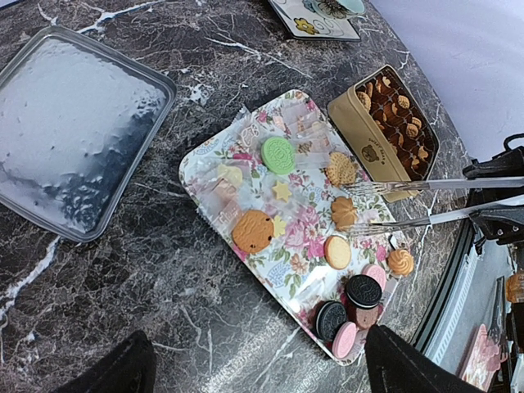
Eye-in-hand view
Prompt: Compared with the left side of the image, does the right side show less or more of the gold tin seen at (373, 143)?
Response: more

Prompt: If objects were handed over in order from the top of the image to the bottom, which of the tan cookie seen at (254, 231) or the green cookie seen at (277, 149) would be handed over last?
Response: the tan cookie

